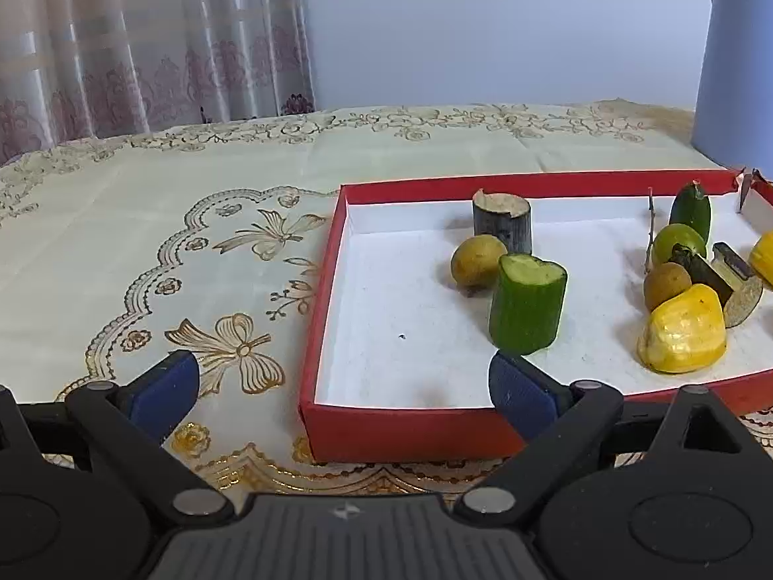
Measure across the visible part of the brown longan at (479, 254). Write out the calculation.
True size ≈ 3.1 cm
Endpoints: (464, 289), (488, 235)
Size in the image = √((488 − 464)² + (289 − 235)²) = 59 px
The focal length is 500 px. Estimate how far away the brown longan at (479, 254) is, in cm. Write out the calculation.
Depth = focal length × true size ÷ size in the image = 500 × 3.1 ÷ 59 = 26.3 cm
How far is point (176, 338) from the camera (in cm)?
24.9
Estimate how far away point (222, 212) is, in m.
0.38
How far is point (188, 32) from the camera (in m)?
1.00
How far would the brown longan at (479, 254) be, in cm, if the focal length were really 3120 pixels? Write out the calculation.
Depth = focal length × true size ÷ size in the image = 3120 × 3.1 ÷ 59 = 163.9 cm
